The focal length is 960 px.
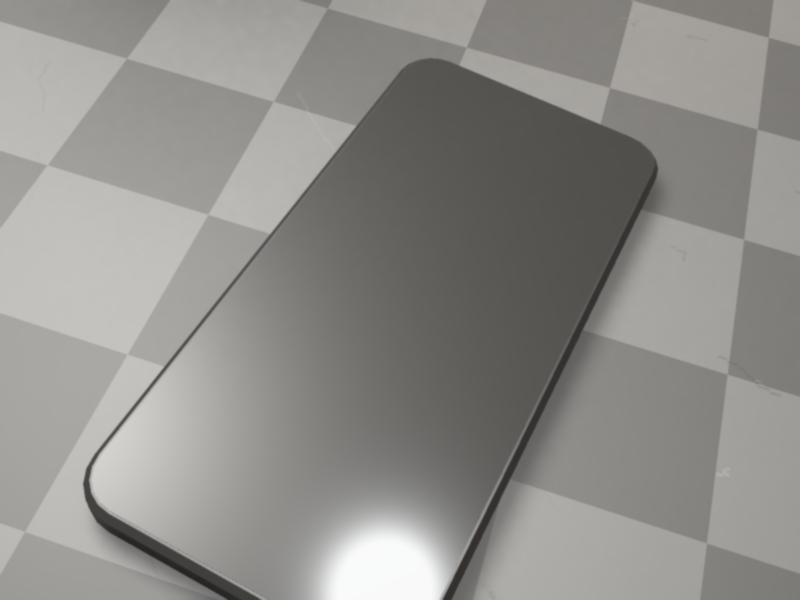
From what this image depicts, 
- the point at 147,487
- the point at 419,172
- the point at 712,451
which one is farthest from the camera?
the point at 419,172

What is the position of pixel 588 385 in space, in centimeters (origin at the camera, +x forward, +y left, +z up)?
(22.4, -4.4, -2.0)

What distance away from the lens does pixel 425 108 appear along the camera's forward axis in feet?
0.857

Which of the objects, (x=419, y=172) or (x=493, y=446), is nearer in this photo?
(x=493, y=446)

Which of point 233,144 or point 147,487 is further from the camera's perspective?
point 233,144

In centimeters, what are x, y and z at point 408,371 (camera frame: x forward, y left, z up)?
(21.2, -0.2, -1.6)

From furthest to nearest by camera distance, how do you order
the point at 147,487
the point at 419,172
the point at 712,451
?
the point at 419,172 → the point at 712,451 → the point at 147,487

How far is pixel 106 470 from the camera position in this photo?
19.2 centimetres

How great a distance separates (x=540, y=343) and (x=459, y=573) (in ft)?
0.190

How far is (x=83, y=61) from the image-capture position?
0.271 m

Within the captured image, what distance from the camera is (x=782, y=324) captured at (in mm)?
240

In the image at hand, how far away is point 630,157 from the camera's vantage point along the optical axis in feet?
0.846

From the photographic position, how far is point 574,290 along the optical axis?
23.0cm

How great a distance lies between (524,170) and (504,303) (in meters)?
0.044

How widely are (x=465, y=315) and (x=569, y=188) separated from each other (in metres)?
0.051

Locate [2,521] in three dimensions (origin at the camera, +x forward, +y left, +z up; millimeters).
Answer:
(192, 80, -44)

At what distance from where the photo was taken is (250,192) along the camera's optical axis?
0.249 m

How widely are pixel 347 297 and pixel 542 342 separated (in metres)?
0.046

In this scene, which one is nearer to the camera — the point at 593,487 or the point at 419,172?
the point at 593,487

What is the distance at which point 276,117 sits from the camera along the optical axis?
26.5 centimetres

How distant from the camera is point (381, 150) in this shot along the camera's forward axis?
0.822 ft

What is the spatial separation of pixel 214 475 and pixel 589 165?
12.8 centimetres

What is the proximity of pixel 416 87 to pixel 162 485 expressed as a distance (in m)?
0.132
